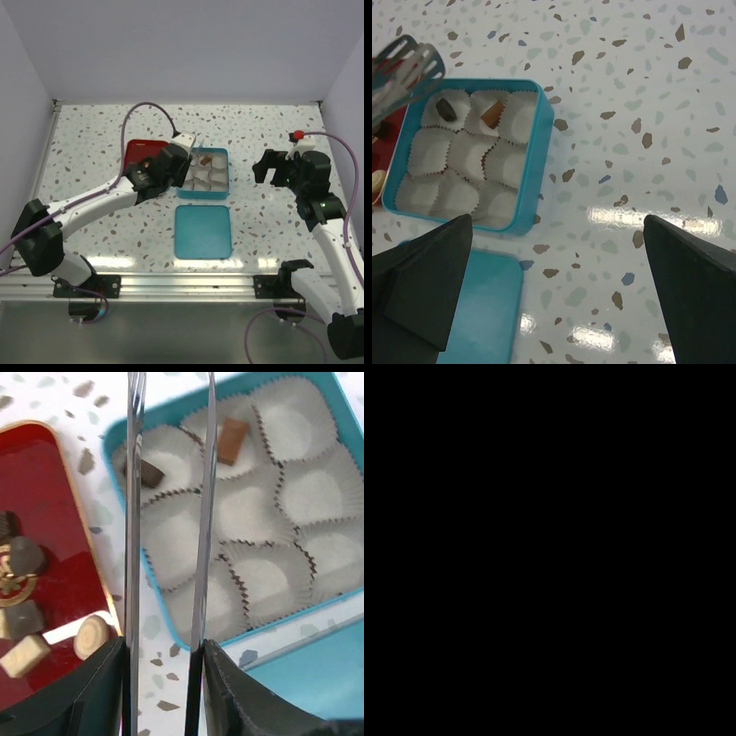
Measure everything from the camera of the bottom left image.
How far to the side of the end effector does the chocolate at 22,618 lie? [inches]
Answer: Left by 4.8 inches.
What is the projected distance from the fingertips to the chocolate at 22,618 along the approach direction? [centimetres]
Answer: 9.6 centimetres.
